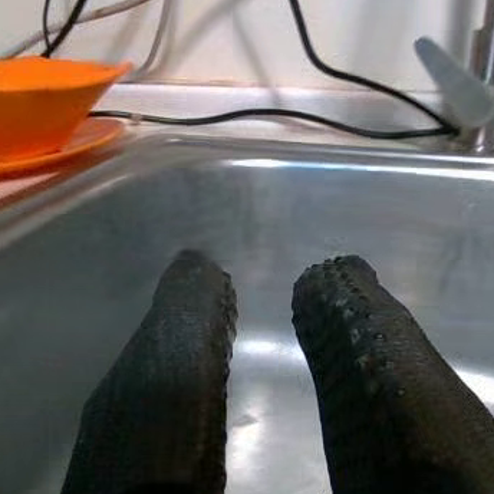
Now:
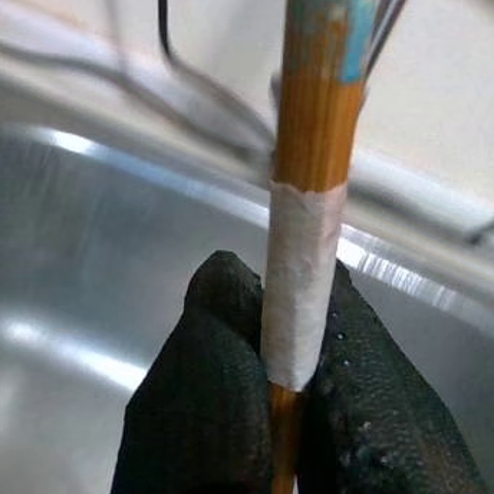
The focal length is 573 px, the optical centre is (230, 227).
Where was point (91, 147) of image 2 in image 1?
[273, 164]
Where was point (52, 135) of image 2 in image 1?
[238, 162]
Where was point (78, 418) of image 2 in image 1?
hidden
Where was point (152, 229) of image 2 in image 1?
[347, 219]
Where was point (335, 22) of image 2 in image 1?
moved
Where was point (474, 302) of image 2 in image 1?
out of view
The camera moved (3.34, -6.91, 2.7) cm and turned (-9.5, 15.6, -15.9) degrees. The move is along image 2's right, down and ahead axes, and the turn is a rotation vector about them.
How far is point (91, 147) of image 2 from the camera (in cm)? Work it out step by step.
In image 1: (273, 164)
Lens distortion: small
Without the rotation = (273, 164) rotated by (9.5, -15.6, 15.9) degrees = (146, 57)
Parallax in y = 57 - 147 = -90 px
Pixels from centre = 57 - 227 = -170 px
Depth = (focal length * move down - pixels from centre * move ahead) / parallax = (573 * (-6.91) - (-170) * 2.7) / (-90) = (-3959.43 - (-459)) / (-90) = -3500.43 / (-90) = 38.9 cm
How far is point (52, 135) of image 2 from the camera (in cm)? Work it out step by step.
In image 1: (238, 162)
Lens distortion: small
Without the rotation = (238, 162) rotated by (9.5, -15.6, 15.9) degrees = (111, 43)
Parallax in y = 43 - 135 = -92 px
Pixels from centre = 43 - 227 = -184 px
Depth = (focal length * move down - pixels from centre * move ahead) / parallax = (573 * (-6.91) - (-184) * 2.7) / (-92) = (-3959.43 - (-496.8)) / (-92) = -3462.63 / (-92) = 37.6 cm
